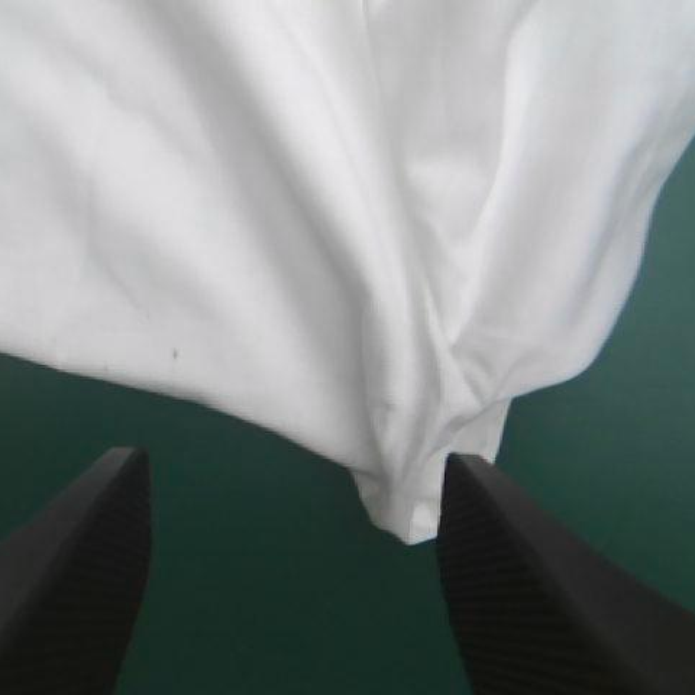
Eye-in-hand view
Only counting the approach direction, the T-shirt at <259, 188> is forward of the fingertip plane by 11.1 centimeters.
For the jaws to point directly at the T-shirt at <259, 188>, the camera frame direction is up.
